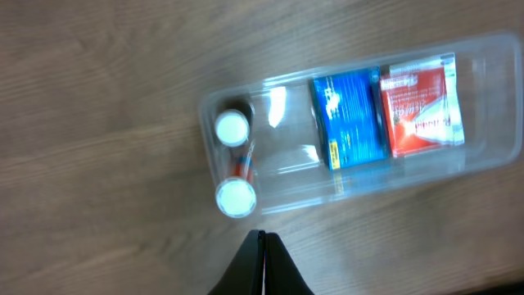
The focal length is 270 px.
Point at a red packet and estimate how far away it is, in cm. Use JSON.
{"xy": [413, 90], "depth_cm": 28.3}
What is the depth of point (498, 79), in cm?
36.1
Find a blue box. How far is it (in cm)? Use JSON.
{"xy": [346, 91], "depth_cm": 31.6}
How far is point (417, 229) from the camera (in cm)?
39.7
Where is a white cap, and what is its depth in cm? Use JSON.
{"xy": [235, 195], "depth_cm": 20.3}
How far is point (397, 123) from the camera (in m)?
0.285
